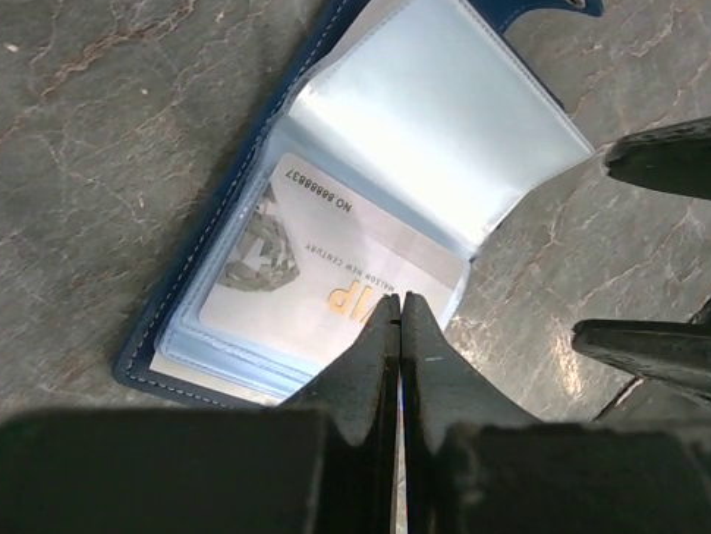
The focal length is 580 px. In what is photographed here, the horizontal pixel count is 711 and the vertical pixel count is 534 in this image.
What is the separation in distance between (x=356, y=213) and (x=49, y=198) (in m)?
0.083

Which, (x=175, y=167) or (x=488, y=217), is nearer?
(x=175, y=167)

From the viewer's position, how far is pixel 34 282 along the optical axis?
0.150m

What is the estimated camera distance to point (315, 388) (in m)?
0.090

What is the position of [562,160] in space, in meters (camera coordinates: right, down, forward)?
(0.076, -0.039, 0.205)

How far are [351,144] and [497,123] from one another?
0.165 feet

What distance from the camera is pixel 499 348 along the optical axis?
252 millimetres

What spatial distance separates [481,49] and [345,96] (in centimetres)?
4.2

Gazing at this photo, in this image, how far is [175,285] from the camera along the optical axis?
0.164 m

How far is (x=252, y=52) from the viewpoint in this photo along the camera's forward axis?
0.165 meters

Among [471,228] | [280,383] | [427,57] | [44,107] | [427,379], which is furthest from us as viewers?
[471,228]

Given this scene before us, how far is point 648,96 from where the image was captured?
0.272 metres

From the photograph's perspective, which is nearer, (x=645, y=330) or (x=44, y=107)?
(x=645, y=330)

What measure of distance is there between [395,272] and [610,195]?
14.2 centimetres

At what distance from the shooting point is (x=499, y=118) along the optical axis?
184mm

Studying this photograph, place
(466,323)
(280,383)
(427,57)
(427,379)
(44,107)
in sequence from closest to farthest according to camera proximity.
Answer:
(427,379) → (44,107) → (427,57) → (280,383) → (466,323)

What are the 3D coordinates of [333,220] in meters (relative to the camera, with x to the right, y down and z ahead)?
(-0.007, -0.014, 0.178)

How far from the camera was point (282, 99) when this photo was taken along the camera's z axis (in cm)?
16.8

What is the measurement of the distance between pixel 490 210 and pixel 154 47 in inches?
4.88

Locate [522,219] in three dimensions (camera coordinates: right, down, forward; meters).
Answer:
(0.072, -0.021, 0.241)

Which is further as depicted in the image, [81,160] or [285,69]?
[285,69]

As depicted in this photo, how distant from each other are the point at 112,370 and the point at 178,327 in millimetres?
22

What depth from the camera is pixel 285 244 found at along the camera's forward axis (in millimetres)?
172
